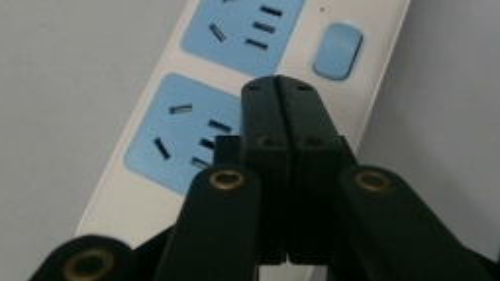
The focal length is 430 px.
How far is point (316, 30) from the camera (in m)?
0.137
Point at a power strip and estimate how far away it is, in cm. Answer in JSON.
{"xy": [277, 20], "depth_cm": 14.0}
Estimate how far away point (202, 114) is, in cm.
13.5
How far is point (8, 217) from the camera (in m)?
0.170
